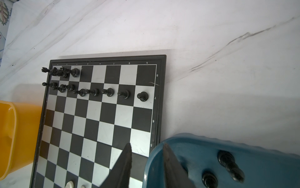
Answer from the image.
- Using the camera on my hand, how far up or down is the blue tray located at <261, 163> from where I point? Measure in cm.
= down: 5.2
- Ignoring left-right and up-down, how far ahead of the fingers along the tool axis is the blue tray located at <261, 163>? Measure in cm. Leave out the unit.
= 1.7
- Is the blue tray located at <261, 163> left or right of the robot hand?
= right
